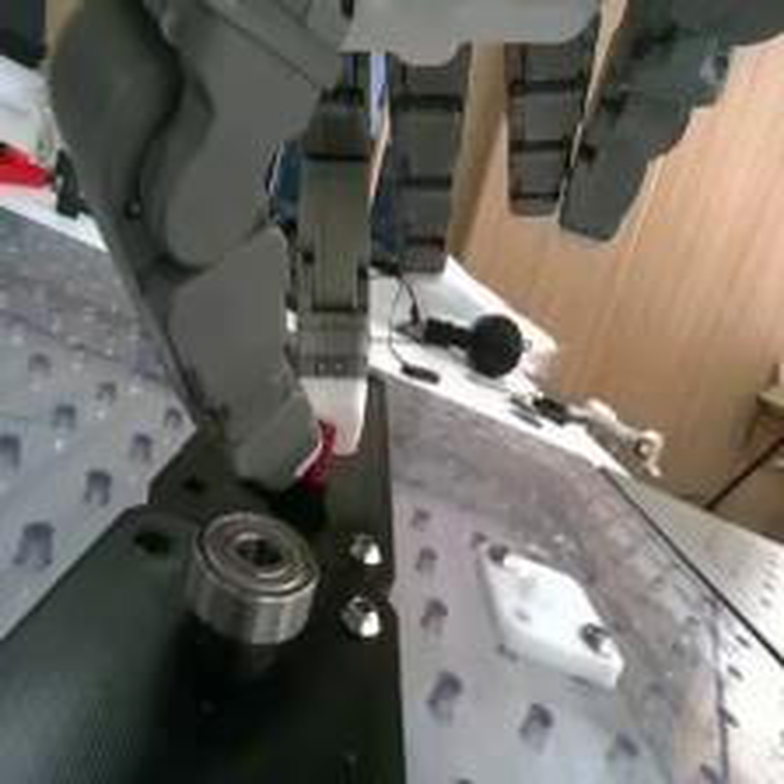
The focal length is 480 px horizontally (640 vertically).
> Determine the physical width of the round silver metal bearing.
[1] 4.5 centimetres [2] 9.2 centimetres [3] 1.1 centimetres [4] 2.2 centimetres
4
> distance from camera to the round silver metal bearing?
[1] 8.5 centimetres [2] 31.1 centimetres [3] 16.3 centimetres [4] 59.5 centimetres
1
